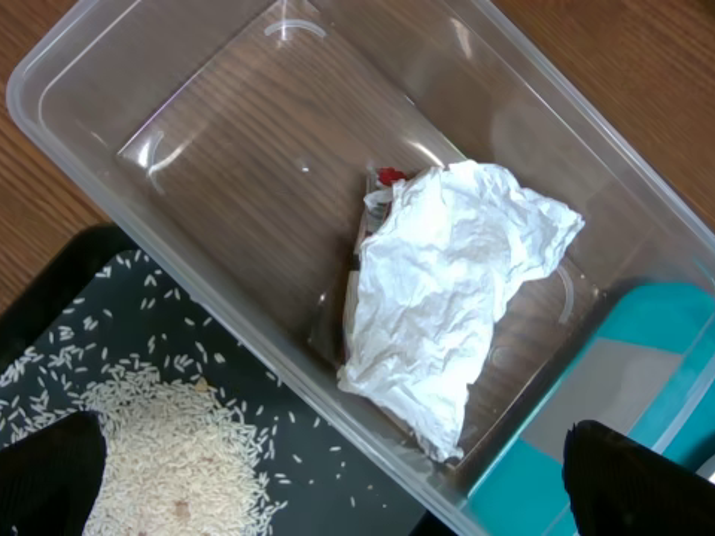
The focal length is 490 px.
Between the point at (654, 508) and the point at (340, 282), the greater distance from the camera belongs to the point at (340, 282).
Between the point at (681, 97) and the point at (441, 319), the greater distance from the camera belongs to the point at (681, 97).
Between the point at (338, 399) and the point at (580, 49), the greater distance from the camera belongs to the point at (580, 49).
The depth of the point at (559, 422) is 28 cm.
